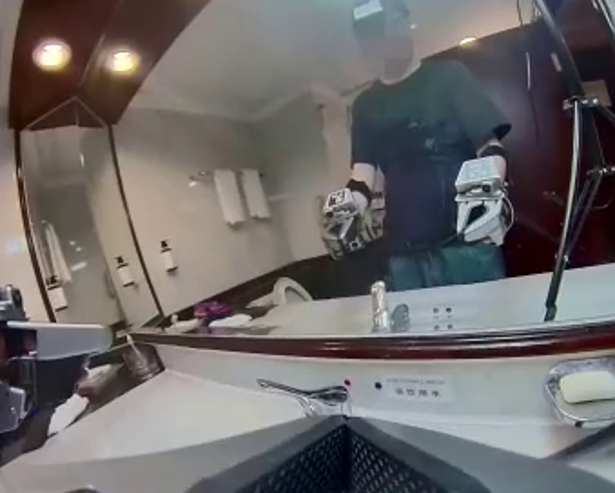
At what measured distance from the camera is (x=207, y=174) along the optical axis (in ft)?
5.739

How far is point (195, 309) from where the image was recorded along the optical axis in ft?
4.983

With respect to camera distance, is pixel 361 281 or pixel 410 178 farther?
pixel 361 281

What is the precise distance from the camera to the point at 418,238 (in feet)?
2.826

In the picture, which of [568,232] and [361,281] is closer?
[568,232]

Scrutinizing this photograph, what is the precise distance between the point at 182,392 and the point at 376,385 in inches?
21.39

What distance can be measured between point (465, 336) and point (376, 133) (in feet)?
2.531

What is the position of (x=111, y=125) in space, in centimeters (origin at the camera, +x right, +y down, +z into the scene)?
(-107.6, -66.6, 132.3)

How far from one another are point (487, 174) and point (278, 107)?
1.909 metres

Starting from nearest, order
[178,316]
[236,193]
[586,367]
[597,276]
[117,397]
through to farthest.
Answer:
[586,367], [597,276], [117,397], [178,316], [236,193]

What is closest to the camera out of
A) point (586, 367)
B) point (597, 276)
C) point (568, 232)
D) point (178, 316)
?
point (586, 367)

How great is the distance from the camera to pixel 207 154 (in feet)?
5.845

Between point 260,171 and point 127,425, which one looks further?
point 260,171

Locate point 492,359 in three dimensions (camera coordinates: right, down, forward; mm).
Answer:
(205, 126, 247)

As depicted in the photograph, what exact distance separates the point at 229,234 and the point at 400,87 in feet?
4.423

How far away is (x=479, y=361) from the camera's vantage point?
0.841 feet

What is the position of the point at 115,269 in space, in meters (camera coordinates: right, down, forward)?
(-0.984, 0.096, 1.282)

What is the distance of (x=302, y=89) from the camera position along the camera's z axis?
1912mm

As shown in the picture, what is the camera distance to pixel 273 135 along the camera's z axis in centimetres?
211.0

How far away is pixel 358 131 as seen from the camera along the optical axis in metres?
0.924

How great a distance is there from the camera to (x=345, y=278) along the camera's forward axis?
2037mm

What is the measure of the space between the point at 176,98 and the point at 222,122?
364 millimetres

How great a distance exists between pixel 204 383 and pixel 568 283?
3.299 feet
